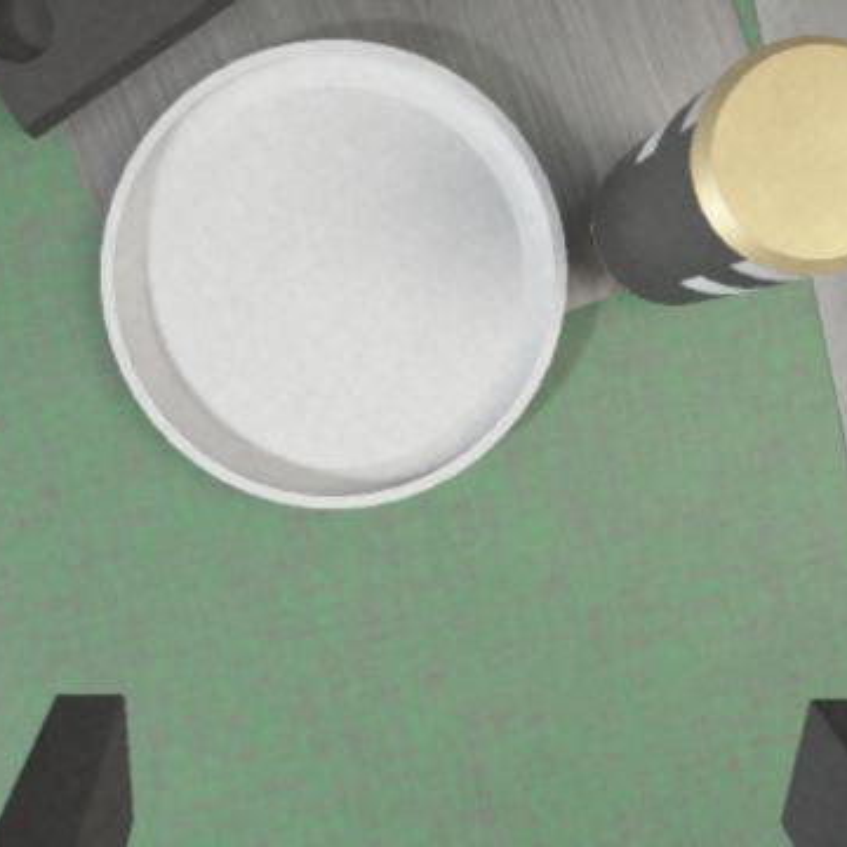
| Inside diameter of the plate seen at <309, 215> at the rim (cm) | 17.1 |
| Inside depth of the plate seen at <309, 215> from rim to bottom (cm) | 1.0 |
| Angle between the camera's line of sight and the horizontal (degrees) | 85 |
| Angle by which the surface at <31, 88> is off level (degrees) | 0 |
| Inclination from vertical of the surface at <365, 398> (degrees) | 90 |
